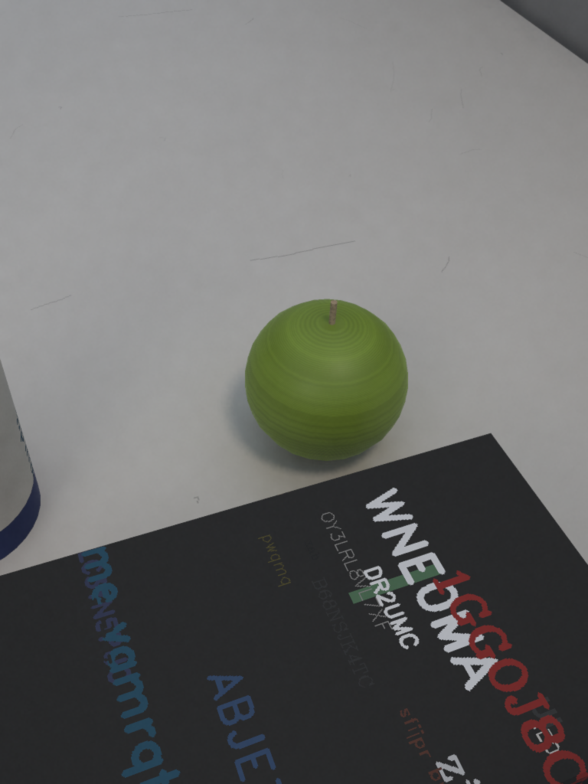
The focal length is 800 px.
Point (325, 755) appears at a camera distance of 19.1 centimeters.
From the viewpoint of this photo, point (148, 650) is 20.8 centimeters away.
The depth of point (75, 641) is 20.8 centimeters.
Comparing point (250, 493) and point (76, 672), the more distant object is point (250, 493).
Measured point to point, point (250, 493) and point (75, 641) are 12.3 centimeters apart.
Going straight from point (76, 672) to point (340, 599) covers 7.1 centimeters.
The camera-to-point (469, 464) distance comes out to 25.6 centimeters.
